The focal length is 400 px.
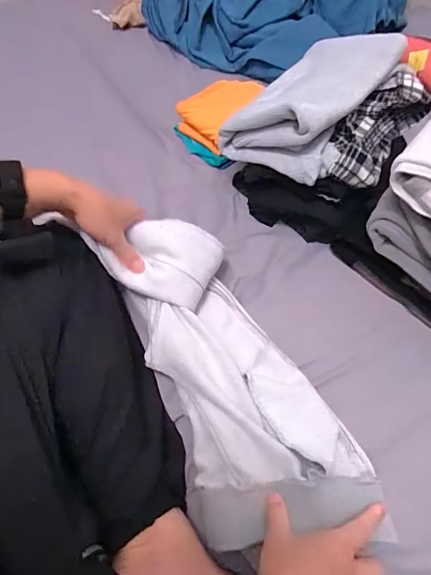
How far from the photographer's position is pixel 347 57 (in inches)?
23.87

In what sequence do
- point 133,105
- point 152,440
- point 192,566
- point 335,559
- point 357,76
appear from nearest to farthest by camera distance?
point 335,559
point 192,566
point 152,440
point 357,76
point 133,105

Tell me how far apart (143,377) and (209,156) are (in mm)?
427

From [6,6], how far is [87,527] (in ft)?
4.028

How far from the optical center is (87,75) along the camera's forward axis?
105.6cm

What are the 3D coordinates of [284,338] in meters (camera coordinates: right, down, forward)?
(0.095, 0.070, 0.545)

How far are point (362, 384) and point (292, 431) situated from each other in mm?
139

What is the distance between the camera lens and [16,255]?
16.80 inches

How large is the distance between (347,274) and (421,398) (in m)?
0.193

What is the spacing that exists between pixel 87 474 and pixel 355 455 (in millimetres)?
291

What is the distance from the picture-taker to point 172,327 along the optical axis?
0.490 m

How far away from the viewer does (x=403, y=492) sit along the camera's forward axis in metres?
0.442

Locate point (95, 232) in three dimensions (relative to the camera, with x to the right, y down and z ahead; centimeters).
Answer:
(-14.3, -6.6, 47.5)

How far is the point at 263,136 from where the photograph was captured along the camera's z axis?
55.4 cm

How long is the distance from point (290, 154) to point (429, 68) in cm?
49.8

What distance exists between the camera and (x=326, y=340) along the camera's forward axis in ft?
1.787

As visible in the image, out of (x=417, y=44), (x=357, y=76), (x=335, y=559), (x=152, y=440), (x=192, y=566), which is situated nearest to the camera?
(x=335, y=559)

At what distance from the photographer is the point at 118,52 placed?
1.002m

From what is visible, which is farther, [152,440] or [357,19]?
[357,19]

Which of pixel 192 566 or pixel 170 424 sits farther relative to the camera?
pixel 170 424

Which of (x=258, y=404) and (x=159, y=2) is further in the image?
(x=159, y=2)

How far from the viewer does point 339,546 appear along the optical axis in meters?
0.360

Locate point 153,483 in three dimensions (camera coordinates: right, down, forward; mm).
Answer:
(-68, 215, 434)
